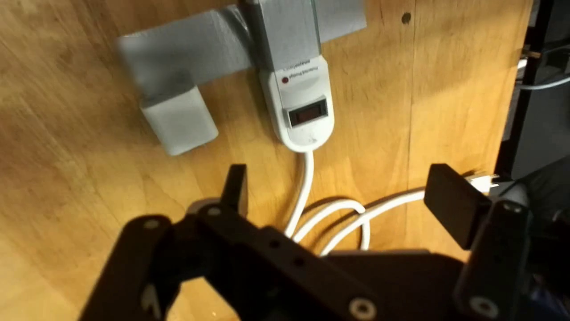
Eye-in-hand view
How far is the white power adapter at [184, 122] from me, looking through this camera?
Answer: 233 mm
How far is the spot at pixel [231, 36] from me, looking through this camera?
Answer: 244 mm
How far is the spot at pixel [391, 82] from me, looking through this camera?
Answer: 316 mm
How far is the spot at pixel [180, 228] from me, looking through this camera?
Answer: 108 mm
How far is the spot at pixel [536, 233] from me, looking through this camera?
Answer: 116 mm
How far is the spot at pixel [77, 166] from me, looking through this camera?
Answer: 250 mm
